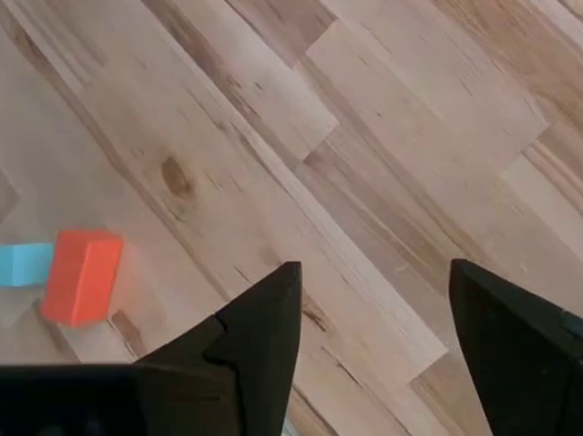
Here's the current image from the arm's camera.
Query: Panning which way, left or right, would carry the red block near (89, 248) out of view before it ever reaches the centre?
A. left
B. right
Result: B. right
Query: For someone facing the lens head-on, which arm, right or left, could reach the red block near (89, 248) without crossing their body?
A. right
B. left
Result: A. right
